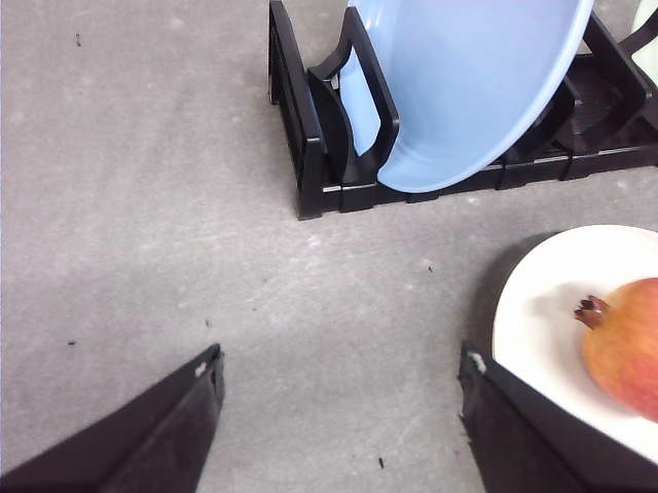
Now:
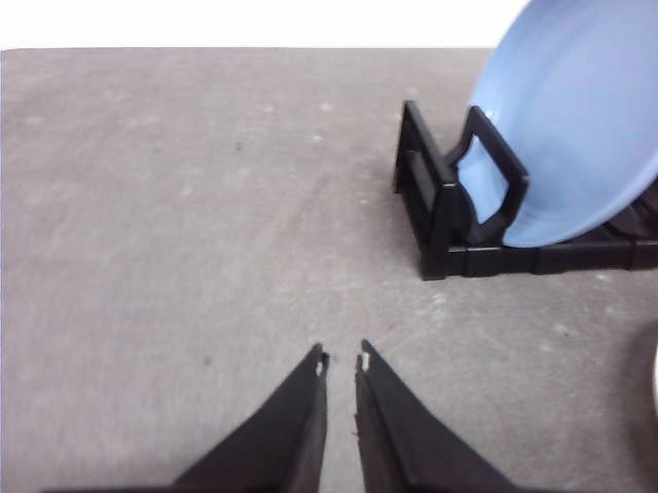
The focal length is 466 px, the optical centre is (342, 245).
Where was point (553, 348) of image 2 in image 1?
[416, 285]
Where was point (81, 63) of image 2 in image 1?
out of view
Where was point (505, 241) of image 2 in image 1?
[379, 179]
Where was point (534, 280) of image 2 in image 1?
[407, 210]
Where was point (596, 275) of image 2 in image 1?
[467, 199]
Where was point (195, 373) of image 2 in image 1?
[61, 357]
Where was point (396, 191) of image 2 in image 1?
[272, 102]
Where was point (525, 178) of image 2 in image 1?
[396, 121]
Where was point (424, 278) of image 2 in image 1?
[300, 218]
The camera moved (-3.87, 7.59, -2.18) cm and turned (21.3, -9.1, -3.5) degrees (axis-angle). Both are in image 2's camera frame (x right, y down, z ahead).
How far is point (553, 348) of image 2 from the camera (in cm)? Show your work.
Match in image 1: (416, 285)
Lens distortion: small
Corrected for the turn = (416, 285) rotated by (-21.3, 9.1, 3.5) degrees = (500, 489)
Disparity in y = 489 - 348 = 141 px
Pixels from centre = 489 - 245 = 244 px
Depth = (focal length * move down - pixels from centre * move ahead) / disparity = (466 * 7.59 - 244 * (-2.18)) / 141 = (3536.94 - (-531.92)) / 141 = 4068.86 / 141 = 28.9 cm
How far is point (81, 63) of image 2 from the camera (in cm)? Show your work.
Match in image 1: out of view, so can't triangulate
Estimated depth ≈ 60.8 cm
